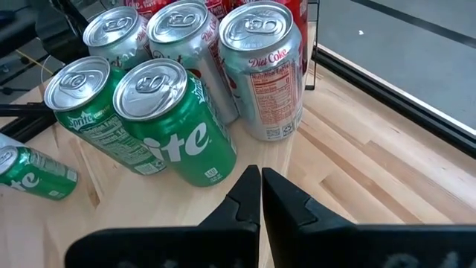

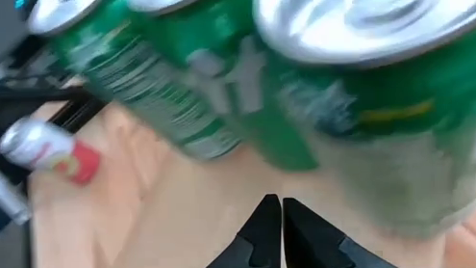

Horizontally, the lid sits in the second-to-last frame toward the left.
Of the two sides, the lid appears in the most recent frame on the right.
